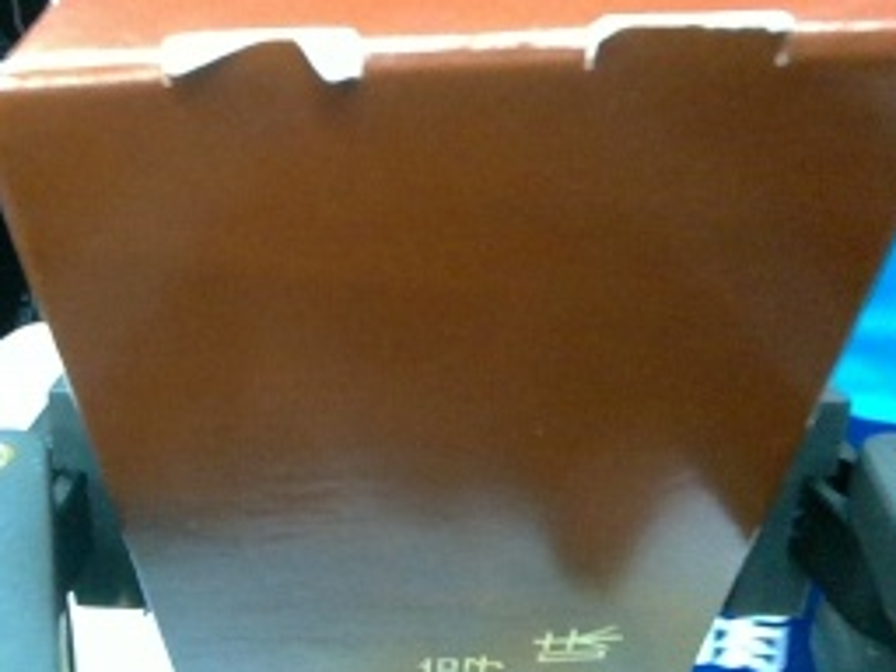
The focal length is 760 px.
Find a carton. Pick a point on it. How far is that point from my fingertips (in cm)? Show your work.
Where the fingertips would meet: at (404, 313), depth ≈ 11.2 cm
Carton: at (481, 232), depth ≈ 5.2 cm
Forward = object depth - fingertip depth = 5.2 - 11.2 = -6.0 cm
Right of the fingertips ≈ 0.0 cm
Down from the fingertips ≈ -0.9 cm
Distance = √(forward² + right² + down²) = √((-6.0)² + 0.0² + (-0.9)²) = 6.1 cm
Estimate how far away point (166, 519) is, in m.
0.070
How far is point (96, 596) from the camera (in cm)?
8.4
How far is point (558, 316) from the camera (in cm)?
5.6
